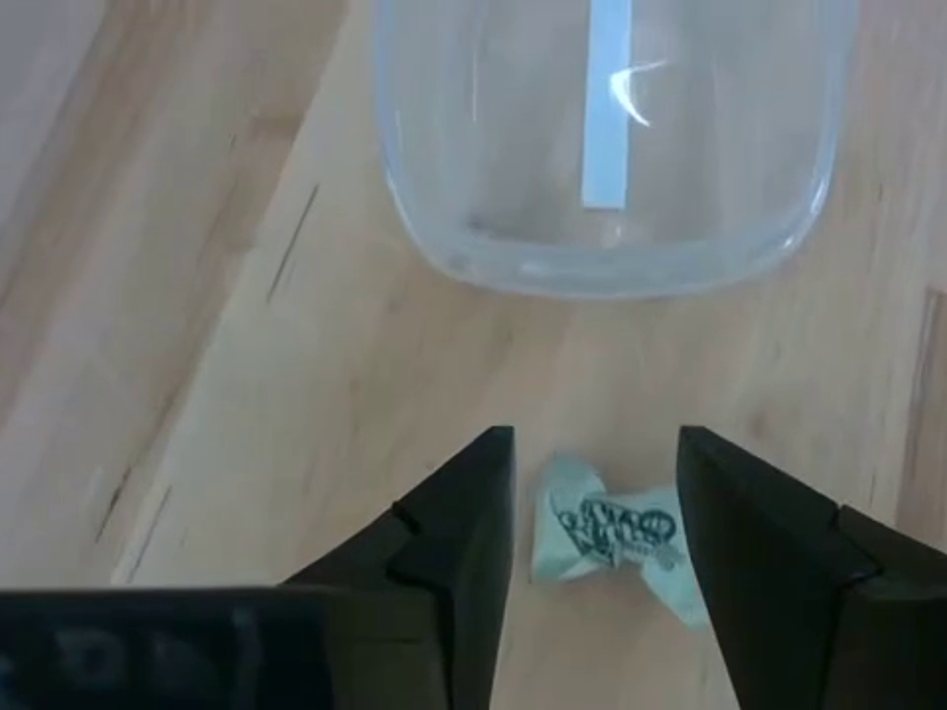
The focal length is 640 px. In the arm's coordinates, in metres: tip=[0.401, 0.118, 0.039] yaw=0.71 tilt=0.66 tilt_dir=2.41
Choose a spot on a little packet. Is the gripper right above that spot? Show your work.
Little packet: at (608, 537)
Spot straight below the gripper: (611, 483)
Offset right in the picture: about -0.001 m
Offset up in the picture: about -0.012 m
Picture right, in the arm's axes = (cos(yaw), sin(yaw)) = (cos(0.71), sin(0.71)) = (0.758, 0.652)
Picture up, in the arm's axes = (-sin(yaw), cos(yaw)) = (-0.652, 0.758)
Move = offset right * picture right + offset up * picture up = -0.001 * (0.758, 0.652) + (-0.012) * (-0.652, 0.758) = (0.007, -0.010) m
Goal = tip + move = (0.401, 0.118) + (0.007, -0.010) = (0.408, 0.108) m
Length of the move = sqrt(0.007^2 + (-0.010)^2) = 0.012 m
Lined up (within 0.02 m)? 0.012 < 0.02, so yes
